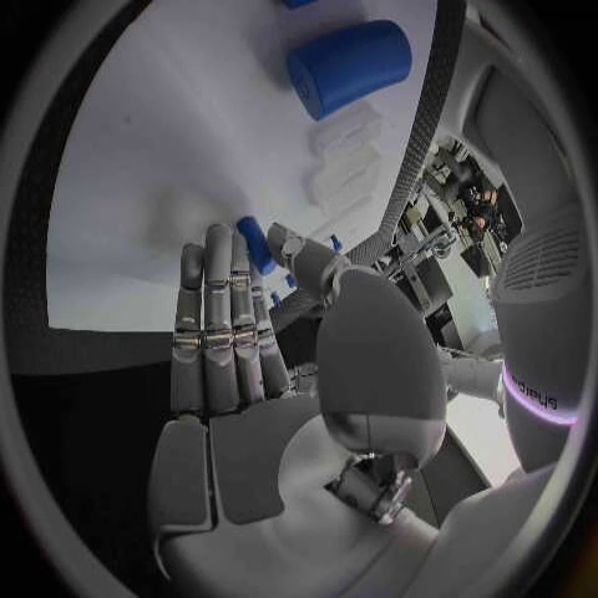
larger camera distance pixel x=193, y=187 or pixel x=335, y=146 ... Pixel x=335, y=146.
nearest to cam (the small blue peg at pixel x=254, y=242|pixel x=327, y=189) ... The small blue peg at pixel x=254, y=242.
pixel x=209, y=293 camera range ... 3 in.
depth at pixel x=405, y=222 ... 45 in.
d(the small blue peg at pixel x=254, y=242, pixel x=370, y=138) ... 5 in.
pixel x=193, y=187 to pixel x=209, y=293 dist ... 2 in.
